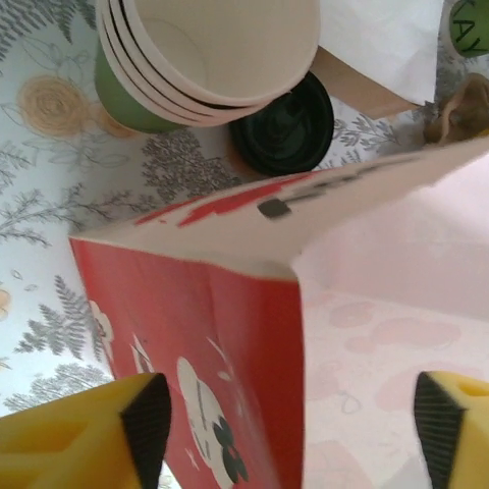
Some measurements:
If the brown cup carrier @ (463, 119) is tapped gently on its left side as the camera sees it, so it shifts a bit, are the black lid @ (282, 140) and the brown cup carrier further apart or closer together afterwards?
further apart
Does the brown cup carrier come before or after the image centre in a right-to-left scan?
before
